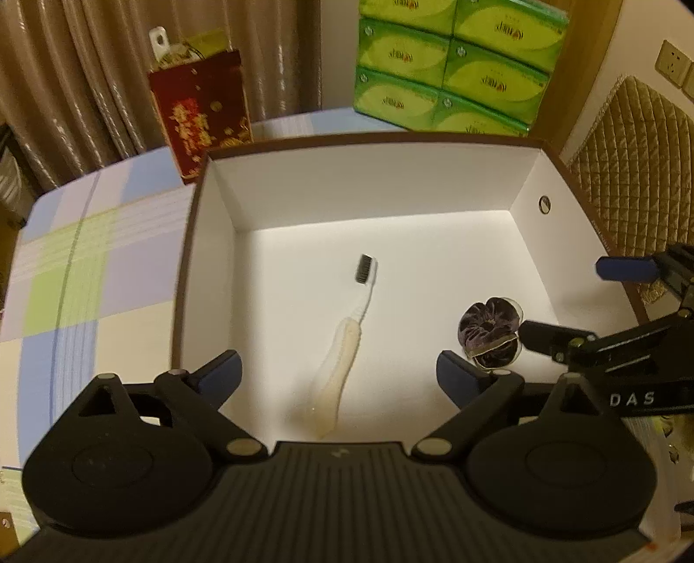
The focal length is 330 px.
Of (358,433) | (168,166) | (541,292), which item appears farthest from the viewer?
(168,166)

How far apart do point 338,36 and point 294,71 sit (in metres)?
0.285

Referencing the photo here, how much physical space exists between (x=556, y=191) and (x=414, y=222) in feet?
0.582

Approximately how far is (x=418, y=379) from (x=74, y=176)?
1792mm

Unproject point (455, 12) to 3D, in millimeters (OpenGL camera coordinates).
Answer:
(150, 361, -307)

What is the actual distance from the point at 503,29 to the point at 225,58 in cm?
35.3

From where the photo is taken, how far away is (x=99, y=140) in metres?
1.063

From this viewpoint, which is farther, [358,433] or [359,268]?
[359,268]

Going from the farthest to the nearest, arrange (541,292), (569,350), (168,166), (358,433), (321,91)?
(321,91), (168,166), (541,292), (358,433), (569,350)

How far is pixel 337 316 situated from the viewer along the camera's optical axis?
0.318 m

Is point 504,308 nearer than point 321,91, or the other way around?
point 504,308

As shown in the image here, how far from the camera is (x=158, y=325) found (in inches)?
12.37

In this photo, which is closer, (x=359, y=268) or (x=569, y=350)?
(x=569, y=350)

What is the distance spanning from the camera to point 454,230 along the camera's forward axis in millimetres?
378

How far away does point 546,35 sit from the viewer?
0.262 m

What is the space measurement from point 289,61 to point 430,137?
1.241 m

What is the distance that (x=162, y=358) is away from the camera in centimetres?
29.7

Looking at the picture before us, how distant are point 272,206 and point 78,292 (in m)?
0.295

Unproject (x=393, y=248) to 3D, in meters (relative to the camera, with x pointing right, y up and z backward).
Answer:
(0.052, 0.036, -0.360)

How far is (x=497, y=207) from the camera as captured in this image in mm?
398

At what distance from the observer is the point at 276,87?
126.5 centimetres

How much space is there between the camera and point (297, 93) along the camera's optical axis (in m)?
1.326

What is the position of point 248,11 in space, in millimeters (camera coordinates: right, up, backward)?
(-381, 1067, -905)
